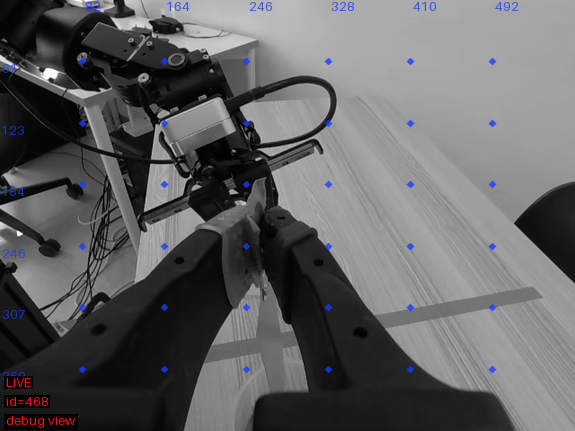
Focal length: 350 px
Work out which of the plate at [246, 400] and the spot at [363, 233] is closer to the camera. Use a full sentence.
Comparing the plate at [246, 400] with the spot at [363, 233], the nearer to the camera is the plate at [246, 400].
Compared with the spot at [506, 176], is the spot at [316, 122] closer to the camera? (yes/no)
yes
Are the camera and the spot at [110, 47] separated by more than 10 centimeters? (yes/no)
yes
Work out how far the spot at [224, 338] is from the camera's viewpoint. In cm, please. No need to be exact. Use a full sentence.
From the viewpoint of this photo, the spot at [224, 338] is 42 centimeters away.
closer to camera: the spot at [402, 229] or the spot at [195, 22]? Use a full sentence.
Of the spot at [402, 229] and the spot at [195, 22], the lower depth value goes to the spot at [402, 229].
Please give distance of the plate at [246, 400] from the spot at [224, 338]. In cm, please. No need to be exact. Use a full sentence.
The spot at [224, 338] lies at a distance from the plate at [246, 400] of about 13 centimeters.
